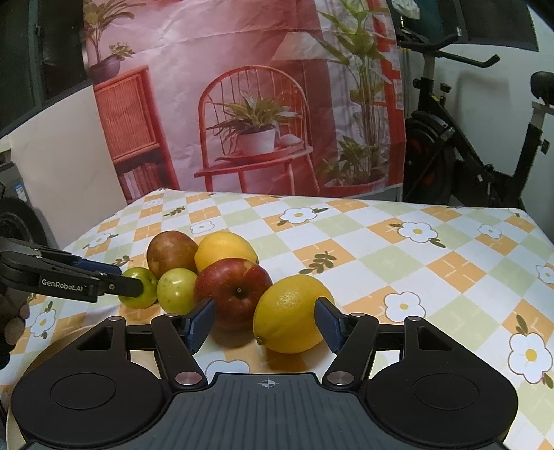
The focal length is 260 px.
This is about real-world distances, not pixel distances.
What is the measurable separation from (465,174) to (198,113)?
43.56 inches

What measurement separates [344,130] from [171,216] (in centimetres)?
80.4

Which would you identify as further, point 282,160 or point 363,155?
point 363,155

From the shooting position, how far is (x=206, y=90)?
75.4 centimetres

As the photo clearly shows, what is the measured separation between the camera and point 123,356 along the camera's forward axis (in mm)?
61

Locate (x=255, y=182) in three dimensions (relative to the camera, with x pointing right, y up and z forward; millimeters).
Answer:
(-39, 225, 960)

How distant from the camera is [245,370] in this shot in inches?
7.16

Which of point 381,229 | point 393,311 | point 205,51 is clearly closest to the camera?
point 393,311

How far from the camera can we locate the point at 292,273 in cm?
27.8

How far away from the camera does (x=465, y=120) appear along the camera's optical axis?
92.7 cm

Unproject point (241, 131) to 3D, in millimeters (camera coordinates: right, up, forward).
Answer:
(-86, 391, 857)

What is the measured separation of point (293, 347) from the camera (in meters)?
0.17

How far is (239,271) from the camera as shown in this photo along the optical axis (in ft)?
0.67

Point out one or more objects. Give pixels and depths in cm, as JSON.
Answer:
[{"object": "red apple", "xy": [235, 291], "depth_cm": 19.9}, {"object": "lemon", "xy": [290, 313], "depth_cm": 16.7}]

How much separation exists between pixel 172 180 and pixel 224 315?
2.563 ft

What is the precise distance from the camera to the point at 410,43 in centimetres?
66.2

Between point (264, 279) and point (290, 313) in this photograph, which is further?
point (264, 279)

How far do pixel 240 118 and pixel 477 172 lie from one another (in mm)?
915
